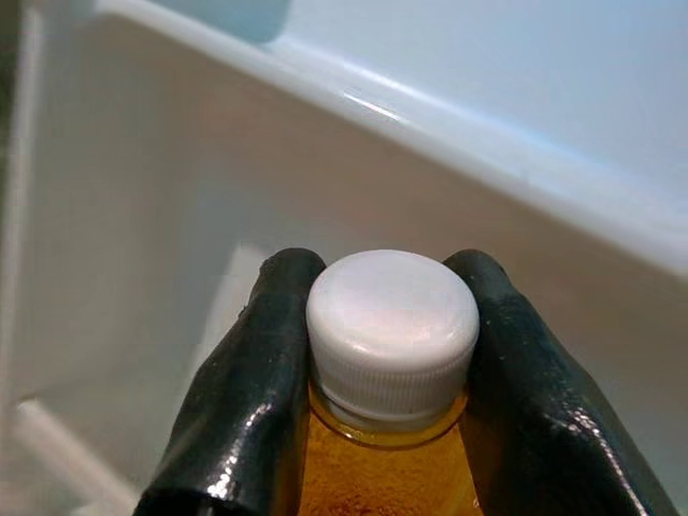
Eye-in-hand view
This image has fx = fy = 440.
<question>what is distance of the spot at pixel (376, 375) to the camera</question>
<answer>Around 6 cm.</answer>
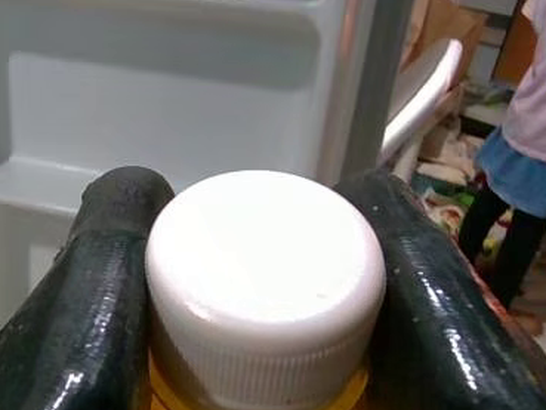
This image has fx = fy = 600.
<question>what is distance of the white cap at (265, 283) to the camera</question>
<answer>Around 6 cm.</answer>
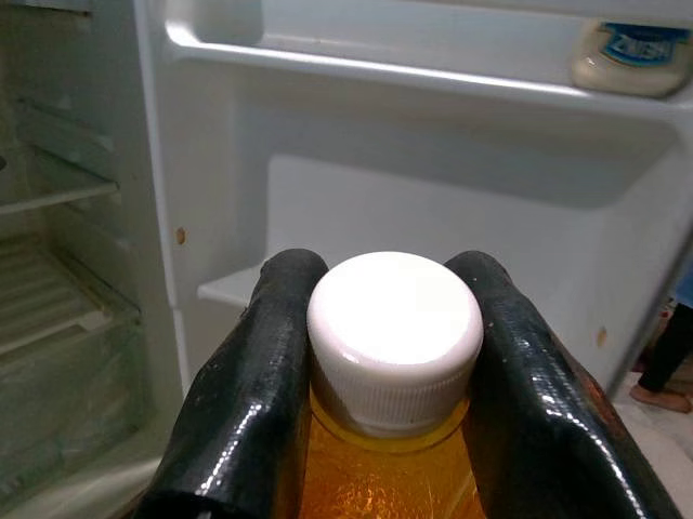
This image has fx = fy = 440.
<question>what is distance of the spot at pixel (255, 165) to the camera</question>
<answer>Around 39 cm.</answer>
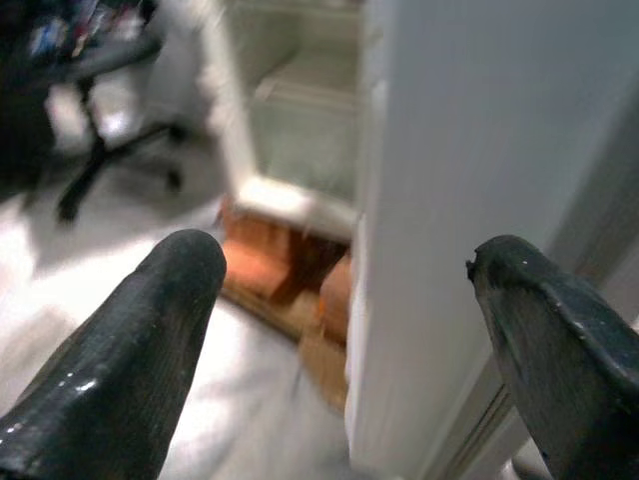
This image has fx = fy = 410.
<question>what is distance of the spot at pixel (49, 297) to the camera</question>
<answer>Around 107 cm.</answer>
